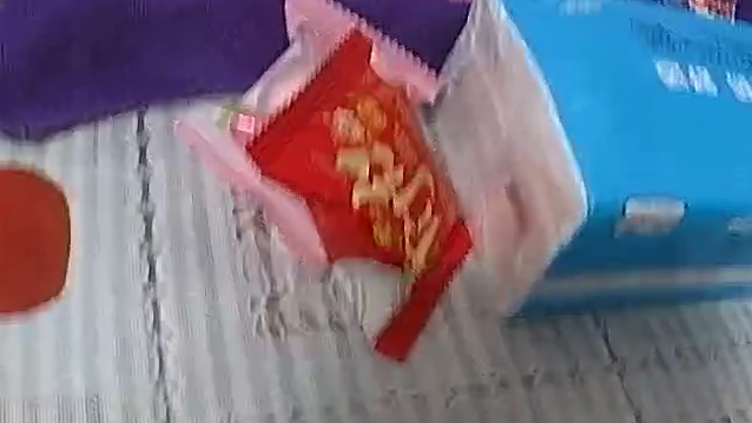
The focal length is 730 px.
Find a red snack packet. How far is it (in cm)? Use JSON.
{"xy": [345, 141], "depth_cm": 17.7}
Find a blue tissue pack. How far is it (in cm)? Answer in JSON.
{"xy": [633, 152], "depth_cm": 16.3}
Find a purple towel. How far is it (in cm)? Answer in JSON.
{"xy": [154, 4], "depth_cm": 19.2}
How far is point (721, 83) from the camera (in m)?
0.187
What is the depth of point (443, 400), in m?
0.181
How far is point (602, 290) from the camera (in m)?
0.193
